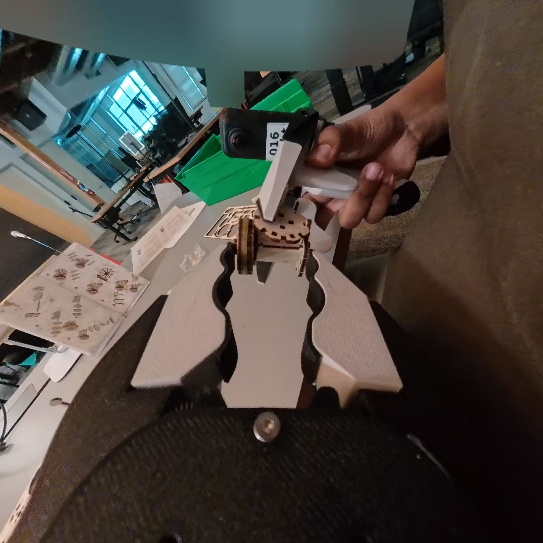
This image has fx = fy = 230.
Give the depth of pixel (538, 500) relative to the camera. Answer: approximately 2.9 inches
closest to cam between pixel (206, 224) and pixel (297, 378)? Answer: pixel (297, 378)
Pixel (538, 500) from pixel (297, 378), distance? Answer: approximately 5.5 inches
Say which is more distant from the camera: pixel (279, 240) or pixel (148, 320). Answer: pixel (279, 240)
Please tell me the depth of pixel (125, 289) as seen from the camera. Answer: approximately 19.1 inches
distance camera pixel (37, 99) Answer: approximately 193.6 inches
